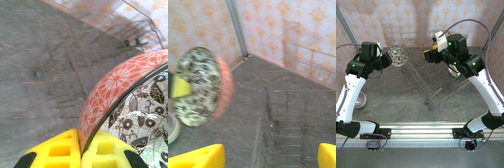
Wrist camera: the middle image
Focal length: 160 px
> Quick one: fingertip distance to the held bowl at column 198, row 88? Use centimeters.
22.2 centimeters
